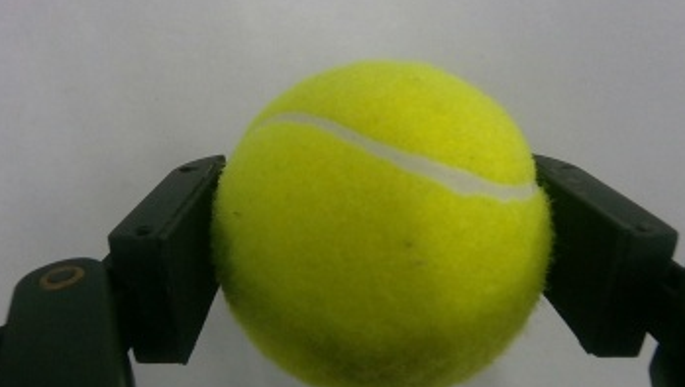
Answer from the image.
Prompt: What's the depth of pixel (434, 250) in this frame in mm?
Response: Close to 69 mm.

Prompt: Looking at this photo, what's the depth of pixel (163, 321) in mm?
Response: 74 mm, roughly.

Prompt: Quick one: how much further out is pixel (497, 87) than pixel (589, 293) in mm?
Response: That's about 63 mm.

Prompt: What's the range from the camera to pixel (397, 156) in mm?
Response: 72 mm from the camera.

Prompt: Distance of pixel (456, 16) from the lens in mm?
Response: About 142 mm.

Prompt: I'm wondering how far pixel (362, 20) is from pixel (397, 156). Give it in mm.
Response: Somewhere around 87 mm.

